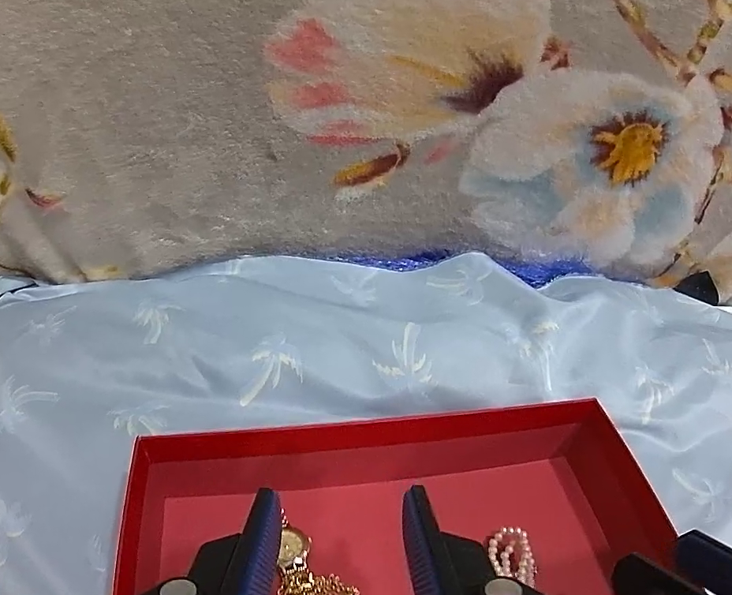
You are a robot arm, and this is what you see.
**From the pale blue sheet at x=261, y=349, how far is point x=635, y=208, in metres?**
About 0.318 metres apart.

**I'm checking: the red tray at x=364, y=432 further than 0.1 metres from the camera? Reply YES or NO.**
YES

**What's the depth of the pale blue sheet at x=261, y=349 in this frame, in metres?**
Close to 0.301 metres.

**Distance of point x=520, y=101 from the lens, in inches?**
It's 11.9 inches away.

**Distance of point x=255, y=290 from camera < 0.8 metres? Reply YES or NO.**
YES

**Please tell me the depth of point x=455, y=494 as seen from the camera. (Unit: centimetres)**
It's roughly 23.9 centimetres from the lens.

